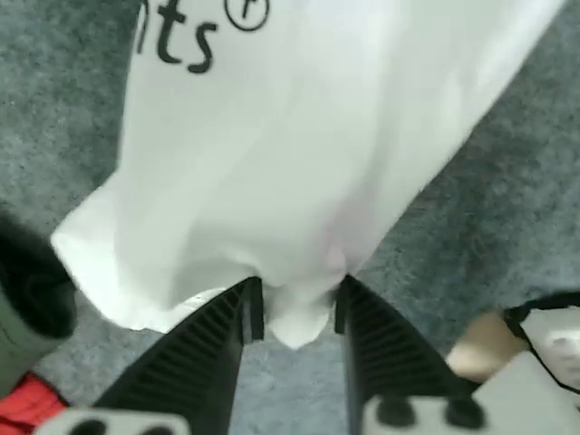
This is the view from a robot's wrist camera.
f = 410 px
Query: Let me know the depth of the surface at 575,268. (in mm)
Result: 172
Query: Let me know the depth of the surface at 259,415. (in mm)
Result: 206
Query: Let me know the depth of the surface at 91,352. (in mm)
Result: 191
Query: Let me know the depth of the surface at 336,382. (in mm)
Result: 196
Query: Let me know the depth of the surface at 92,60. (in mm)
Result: 143
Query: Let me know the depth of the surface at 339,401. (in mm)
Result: 200
